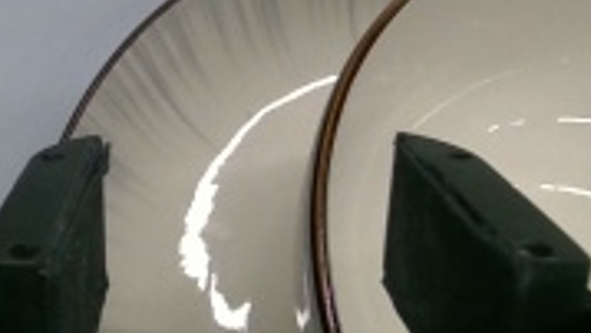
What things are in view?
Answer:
Two pale dishes, two dark gripper fingers and a plain bluish-grey surface.
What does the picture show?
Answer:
Two shiny, pale dishes with dark rims overlap beneath the dark fingers of a gripper.
Estimate the true distance between the plate at (203, 186) and the spot at (97, 126). Report lengths in mm.
Answer:
30
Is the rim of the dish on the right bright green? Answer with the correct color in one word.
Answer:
Brown
